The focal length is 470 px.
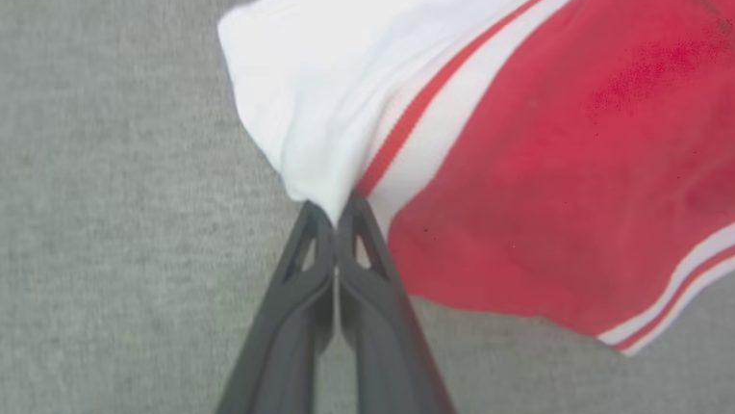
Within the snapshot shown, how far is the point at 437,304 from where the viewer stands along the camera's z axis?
5.93 inches

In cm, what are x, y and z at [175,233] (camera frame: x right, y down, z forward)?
(-6.1, 0.8, 14.8)

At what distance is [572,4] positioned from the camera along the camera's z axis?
0.159m

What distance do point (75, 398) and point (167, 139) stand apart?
8.4 centimetres

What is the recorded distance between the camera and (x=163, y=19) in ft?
0.525

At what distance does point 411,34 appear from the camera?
153 mm

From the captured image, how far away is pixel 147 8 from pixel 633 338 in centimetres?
19.7

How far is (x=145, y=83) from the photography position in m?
0.156

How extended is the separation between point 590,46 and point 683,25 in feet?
0.125

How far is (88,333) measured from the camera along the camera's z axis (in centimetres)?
14.5

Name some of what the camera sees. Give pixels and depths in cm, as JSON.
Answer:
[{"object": "white sleeve", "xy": [362, 51], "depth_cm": 15.2}]

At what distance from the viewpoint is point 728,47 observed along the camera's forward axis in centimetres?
15.9

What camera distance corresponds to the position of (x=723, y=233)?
15.4 cm

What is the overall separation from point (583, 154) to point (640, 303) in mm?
50

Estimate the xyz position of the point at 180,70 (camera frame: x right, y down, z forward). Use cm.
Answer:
(-6.4, -4.7, 15.6)
